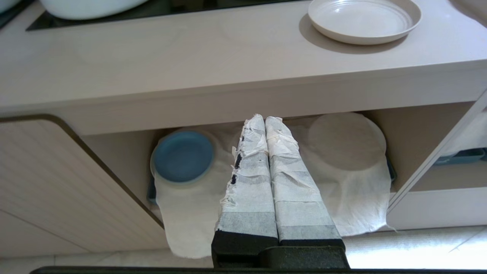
* **true width of the blue plate at (183, 152):** 20 cm
